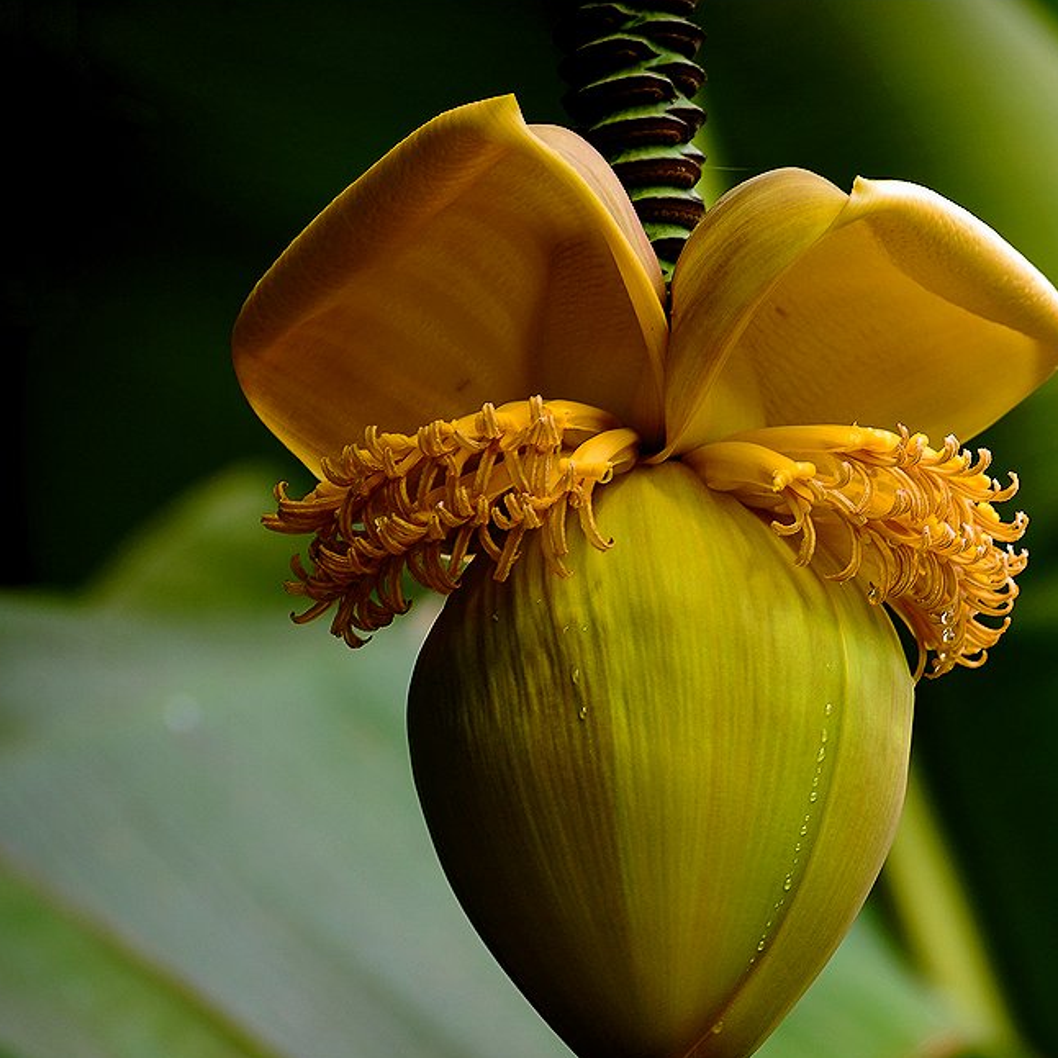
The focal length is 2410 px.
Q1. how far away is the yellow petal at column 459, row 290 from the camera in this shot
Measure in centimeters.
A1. about 61.5 cm

